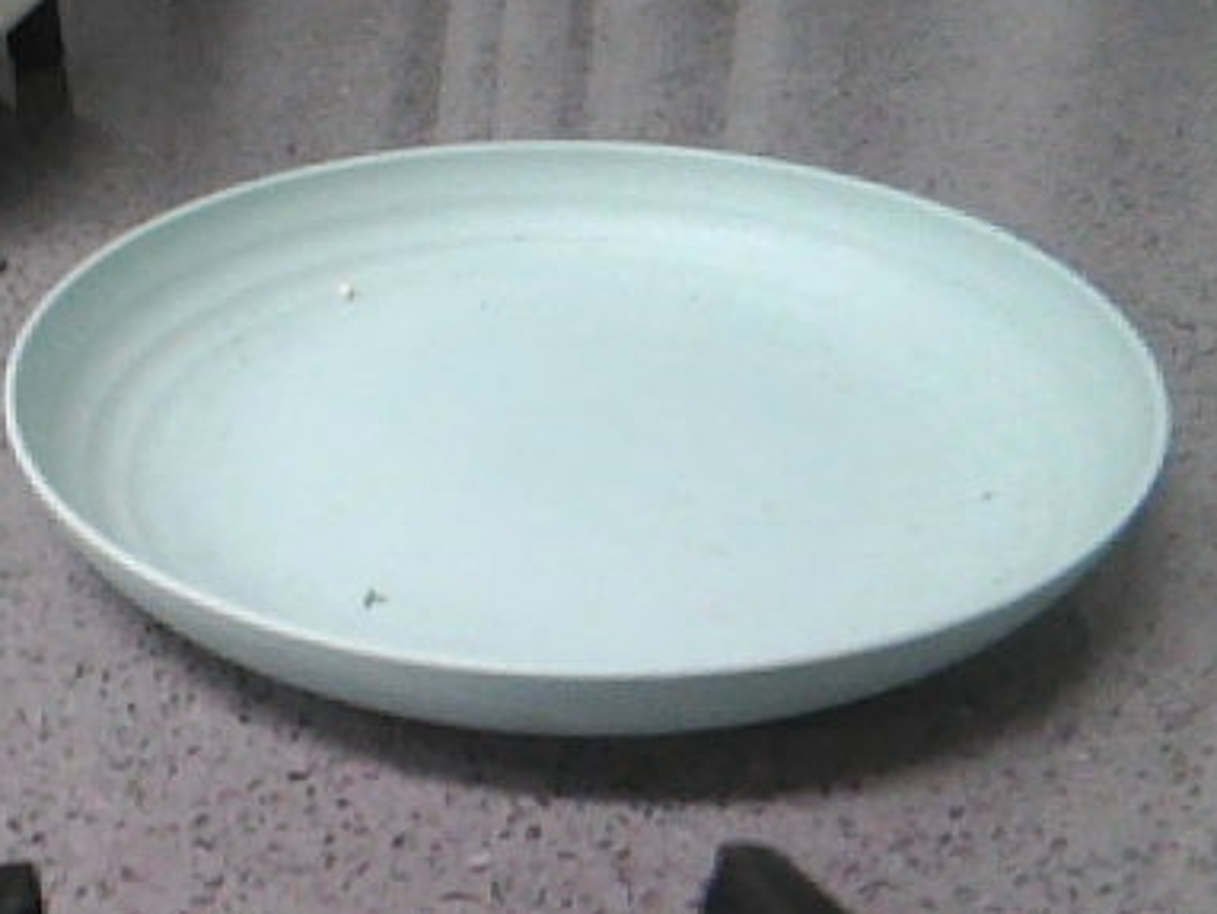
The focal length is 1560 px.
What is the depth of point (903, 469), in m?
0.287
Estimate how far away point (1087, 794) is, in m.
0.220
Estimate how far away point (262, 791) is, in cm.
22.4
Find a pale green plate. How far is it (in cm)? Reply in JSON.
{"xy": [524, 434], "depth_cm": 30.1}
